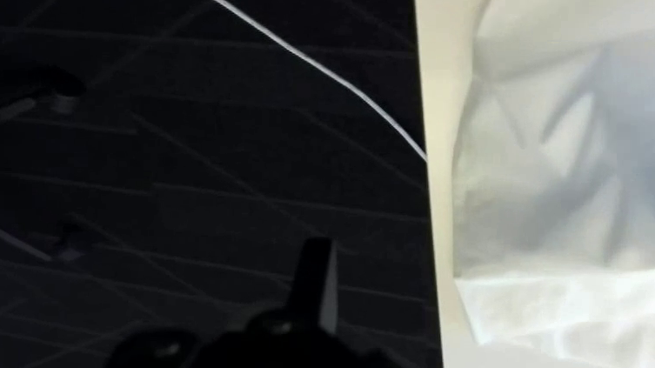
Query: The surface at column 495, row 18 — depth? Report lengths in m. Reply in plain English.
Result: The surface at column 495, row 18 lies at roughly 0.189 metres from the camera.
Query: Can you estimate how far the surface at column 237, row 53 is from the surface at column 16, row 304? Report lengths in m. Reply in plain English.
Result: From the surface at column 16, row 304 to the surface at column 237, row 53 it is 0.998 metres.
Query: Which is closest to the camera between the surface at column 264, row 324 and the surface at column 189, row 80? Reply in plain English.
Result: Comparing the surface at column 264, row 324 with the surface at column 189, row 80, the nearer to the camera is the surface at column 264, row 324.
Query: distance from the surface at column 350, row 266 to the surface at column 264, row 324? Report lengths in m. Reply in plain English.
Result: The estimated distance from the surface at column 264, row 324 to the surface at column 350, row 266 is 1.109 metres.
